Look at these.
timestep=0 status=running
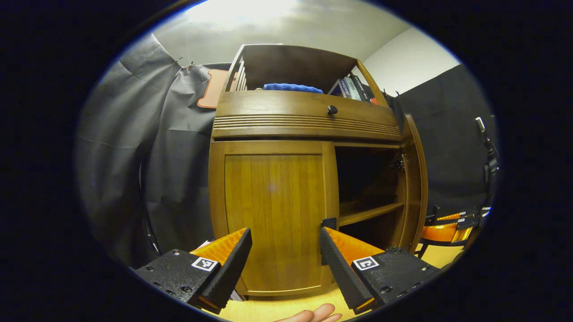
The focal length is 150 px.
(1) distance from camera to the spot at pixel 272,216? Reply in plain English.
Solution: It's 14.9 centimeters away.
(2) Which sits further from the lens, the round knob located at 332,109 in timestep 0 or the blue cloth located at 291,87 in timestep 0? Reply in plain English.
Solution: Probably the blue cloth.
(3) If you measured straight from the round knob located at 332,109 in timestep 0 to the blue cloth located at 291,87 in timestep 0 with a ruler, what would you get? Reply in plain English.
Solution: Around 8.4 centimeters, point to point.
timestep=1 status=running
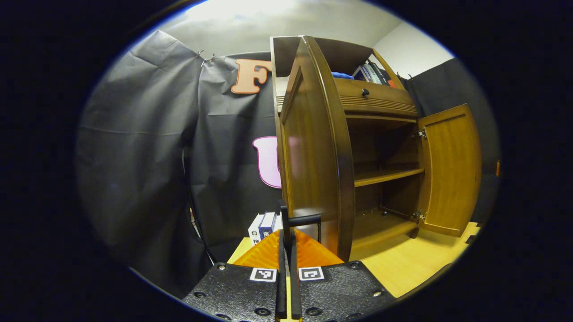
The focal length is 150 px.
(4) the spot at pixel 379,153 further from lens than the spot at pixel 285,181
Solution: yes
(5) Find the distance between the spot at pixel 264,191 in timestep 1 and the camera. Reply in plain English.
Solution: Roughly 69.2 centimeters from the viewpoint.
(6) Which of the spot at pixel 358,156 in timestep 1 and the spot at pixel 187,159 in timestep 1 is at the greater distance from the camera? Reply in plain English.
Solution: My answer is the spot at pixel 358,156 in timestep 1.
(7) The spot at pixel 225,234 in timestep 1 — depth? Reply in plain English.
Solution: Depth: 57.8 centimeters.
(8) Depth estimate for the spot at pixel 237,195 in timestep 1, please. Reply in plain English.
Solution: The camera is 64.7 centimeters from the spot at pixel 237,195 in timestep 1.
